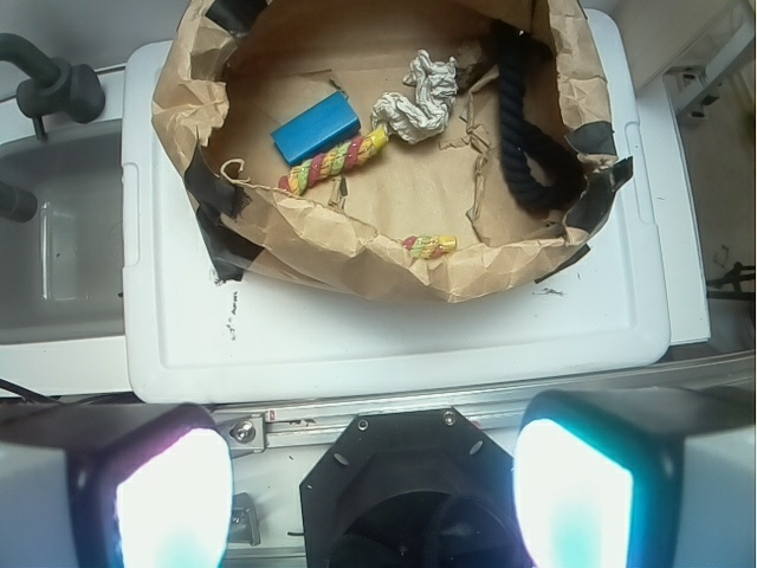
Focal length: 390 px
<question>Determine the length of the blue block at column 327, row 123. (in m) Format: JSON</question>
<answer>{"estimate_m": 0.059}</answer>
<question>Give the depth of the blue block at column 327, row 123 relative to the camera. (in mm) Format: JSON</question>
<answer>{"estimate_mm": 281}</answer>
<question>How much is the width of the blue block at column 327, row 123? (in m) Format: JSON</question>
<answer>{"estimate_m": 0.034}</answer>
